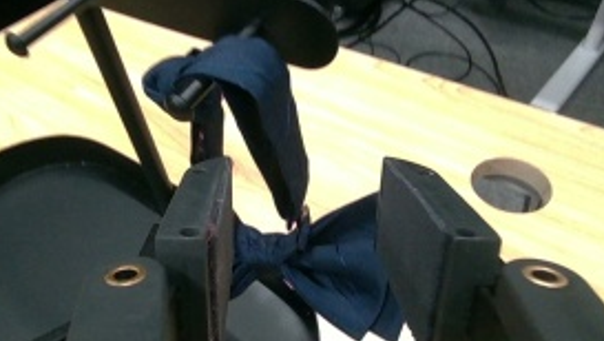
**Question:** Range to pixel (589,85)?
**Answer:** 140.2 cm

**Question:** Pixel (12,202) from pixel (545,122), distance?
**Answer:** 39.9 cm

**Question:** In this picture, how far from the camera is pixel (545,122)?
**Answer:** 36.6 cm

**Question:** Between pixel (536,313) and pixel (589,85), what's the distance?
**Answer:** 156.3 cm

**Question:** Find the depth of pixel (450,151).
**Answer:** 35.2 cm

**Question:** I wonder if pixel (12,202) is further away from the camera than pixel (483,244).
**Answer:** yes

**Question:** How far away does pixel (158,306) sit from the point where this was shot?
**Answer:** 6.3 cm

